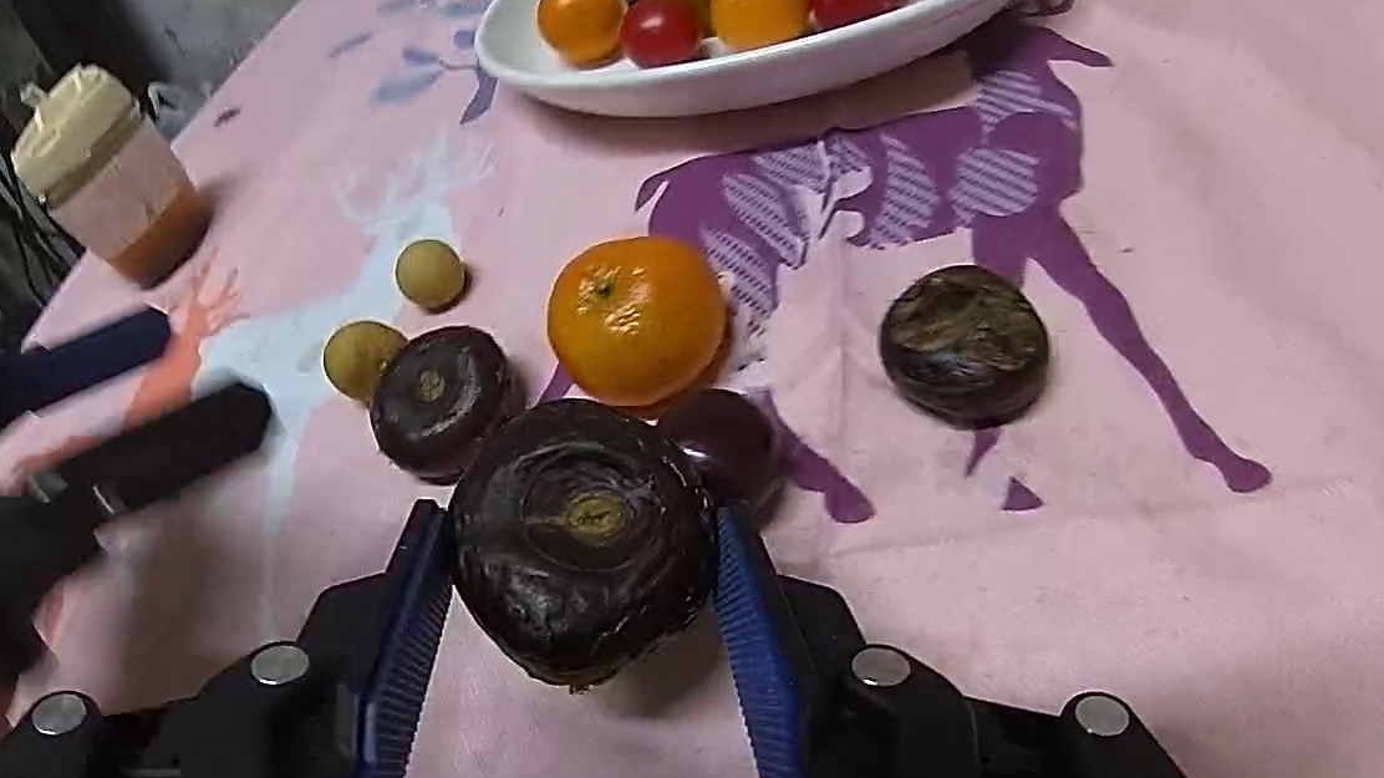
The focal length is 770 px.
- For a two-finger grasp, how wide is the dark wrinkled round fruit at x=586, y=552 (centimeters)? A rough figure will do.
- roughly 4 cm
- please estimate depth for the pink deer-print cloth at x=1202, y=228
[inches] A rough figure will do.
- roughly 6 in
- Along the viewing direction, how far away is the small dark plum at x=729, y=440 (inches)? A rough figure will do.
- roughly 6 in
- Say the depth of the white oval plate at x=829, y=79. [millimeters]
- roughly 210 mm
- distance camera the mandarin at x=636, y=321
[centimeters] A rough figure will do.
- roughly 17 cm
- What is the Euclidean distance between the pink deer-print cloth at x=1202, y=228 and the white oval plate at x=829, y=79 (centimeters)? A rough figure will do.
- roughly 12 cm
